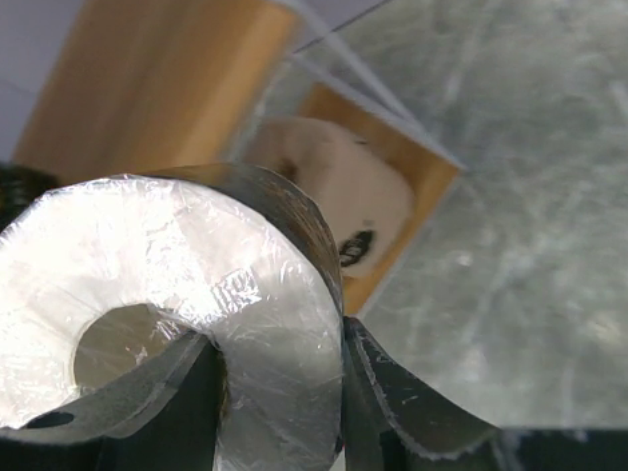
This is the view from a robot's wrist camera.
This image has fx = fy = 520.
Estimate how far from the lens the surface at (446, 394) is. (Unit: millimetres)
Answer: 418
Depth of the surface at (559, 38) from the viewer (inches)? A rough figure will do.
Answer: 17
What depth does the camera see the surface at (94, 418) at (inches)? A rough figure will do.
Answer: 3
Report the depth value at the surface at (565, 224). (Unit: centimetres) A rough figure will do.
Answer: 40
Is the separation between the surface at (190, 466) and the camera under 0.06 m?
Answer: No.
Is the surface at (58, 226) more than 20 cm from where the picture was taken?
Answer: No.
